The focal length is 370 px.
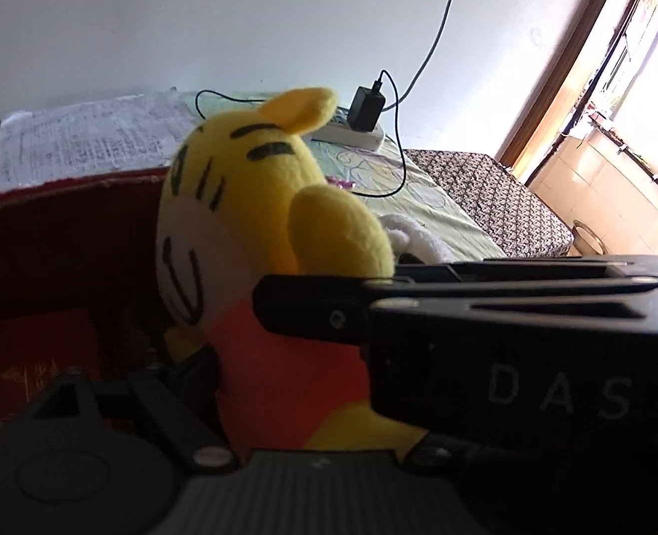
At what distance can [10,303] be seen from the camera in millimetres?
167

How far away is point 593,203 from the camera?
2.081 metres

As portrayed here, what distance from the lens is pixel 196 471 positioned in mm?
57

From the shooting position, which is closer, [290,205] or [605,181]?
[290,205]

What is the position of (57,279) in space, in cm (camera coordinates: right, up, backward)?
(-16.7, -0.9, -18.3)

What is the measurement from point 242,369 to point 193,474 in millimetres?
64

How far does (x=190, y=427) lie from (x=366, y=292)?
0.049 metres

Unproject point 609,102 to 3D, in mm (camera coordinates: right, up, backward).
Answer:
(1842, 1057, -1721)

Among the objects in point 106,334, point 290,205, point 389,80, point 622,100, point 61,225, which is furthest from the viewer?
point 622,100

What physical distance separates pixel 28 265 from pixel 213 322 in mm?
139

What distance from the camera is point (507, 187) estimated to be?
110.5 cm

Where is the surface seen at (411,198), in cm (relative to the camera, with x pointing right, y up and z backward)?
(12.2, 10.3, -53.6)

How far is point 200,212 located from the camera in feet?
0.399

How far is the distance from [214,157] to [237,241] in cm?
3.1

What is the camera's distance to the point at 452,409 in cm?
4.5

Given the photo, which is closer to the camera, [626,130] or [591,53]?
[591,53]

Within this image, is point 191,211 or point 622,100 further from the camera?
point 622,100

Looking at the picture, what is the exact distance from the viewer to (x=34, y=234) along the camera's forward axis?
156 millimetres

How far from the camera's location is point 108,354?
0.203 meters

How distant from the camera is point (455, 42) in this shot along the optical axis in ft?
2.499

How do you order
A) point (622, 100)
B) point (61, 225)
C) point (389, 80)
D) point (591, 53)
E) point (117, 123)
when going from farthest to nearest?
1. point (622, 100)
2. point (591, 53)
3. point (389, 80)
4. point (117, 123)
5. point (61, 225)

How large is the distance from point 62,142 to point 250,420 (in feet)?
1.347

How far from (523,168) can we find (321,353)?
162.5 cm
